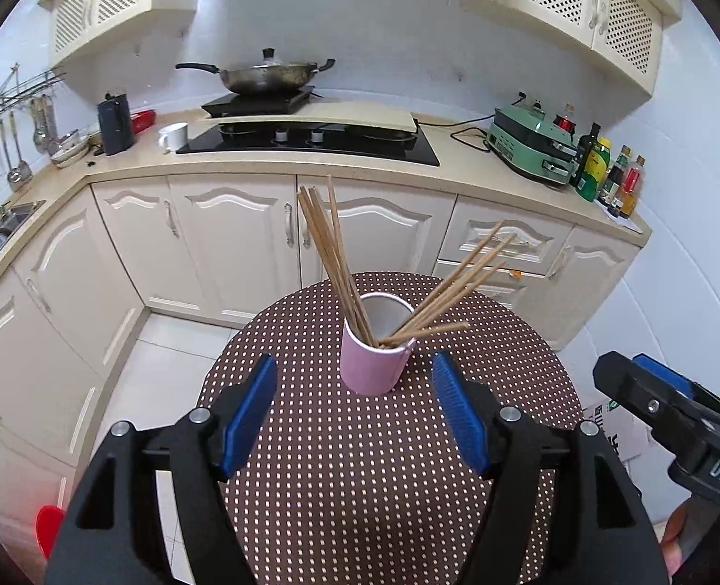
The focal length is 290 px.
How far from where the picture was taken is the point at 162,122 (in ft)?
3.131

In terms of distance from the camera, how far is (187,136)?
695mm

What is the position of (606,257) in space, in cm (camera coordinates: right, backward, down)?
(86.6, -75.1, -11.5)

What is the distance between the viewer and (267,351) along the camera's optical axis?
38.3 centimetres

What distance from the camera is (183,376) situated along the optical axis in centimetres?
101.0

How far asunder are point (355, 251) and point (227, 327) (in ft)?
2.420

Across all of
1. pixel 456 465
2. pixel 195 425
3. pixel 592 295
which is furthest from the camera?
pixel 592 295

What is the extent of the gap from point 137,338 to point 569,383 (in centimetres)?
153.9

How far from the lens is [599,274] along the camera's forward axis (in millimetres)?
811

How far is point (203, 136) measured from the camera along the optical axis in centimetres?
74.9

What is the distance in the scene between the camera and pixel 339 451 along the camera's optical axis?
30.0 cm

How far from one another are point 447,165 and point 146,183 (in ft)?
2.869

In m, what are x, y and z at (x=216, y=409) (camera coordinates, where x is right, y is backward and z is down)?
(-0.044, -0.078, 0.037)

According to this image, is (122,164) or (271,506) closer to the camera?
(271,506)

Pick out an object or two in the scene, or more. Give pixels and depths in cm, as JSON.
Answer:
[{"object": "pink cup", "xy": [375, 360], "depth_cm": 29.1}, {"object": "chopsticks", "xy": [326, 256], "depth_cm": 25.5}, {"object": "round polka-dot table", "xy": [377, 486], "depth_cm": 27.3}]

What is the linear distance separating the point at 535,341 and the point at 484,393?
0.436 metres

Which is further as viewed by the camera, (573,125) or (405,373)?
(573,125)

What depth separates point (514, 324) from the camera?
45.8 cm
